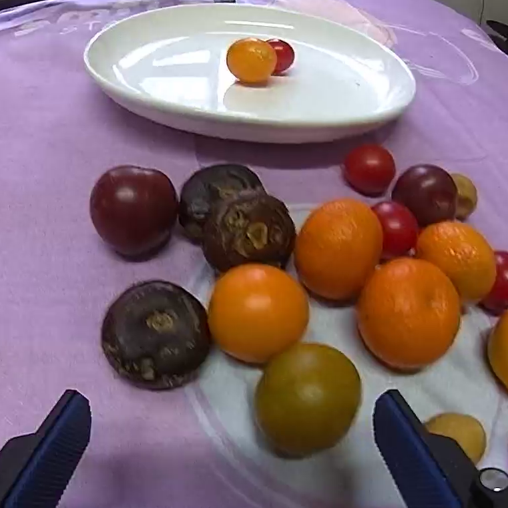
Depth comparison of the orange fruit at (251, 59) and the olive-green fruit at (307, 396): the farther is the orange fruit.
